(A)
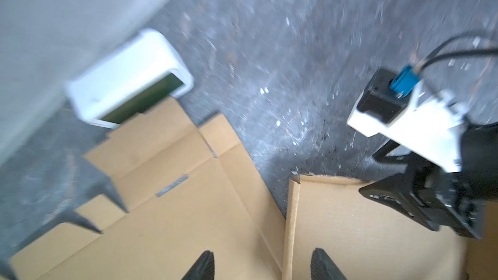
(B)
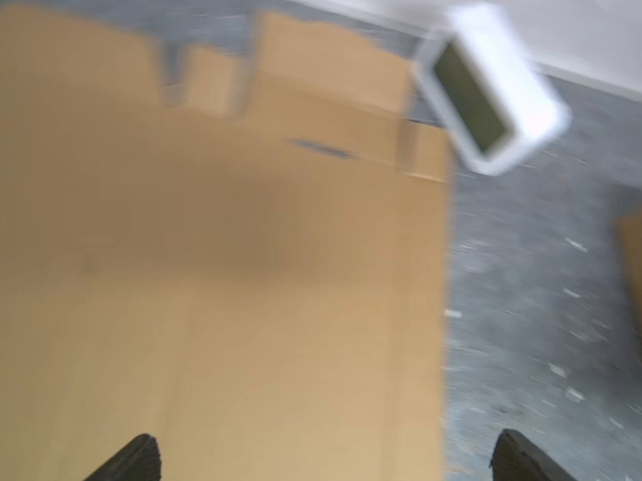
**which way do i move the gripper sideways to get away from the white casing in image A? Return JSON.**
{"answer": "right"}

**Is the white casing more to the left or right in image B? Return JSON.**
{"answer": "right"}

